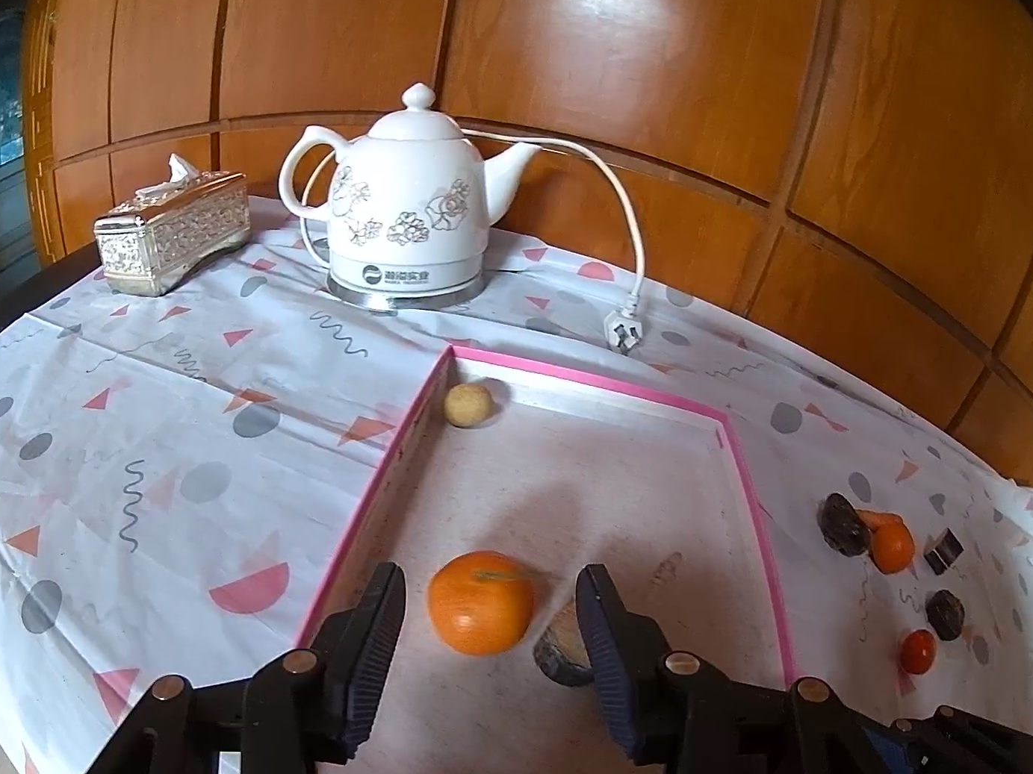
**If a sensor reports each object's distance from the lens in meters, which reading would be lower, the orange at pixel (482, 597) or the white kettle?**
the orange

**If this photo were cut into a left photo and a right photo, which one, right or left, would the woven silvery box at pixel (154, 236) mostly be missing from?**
right

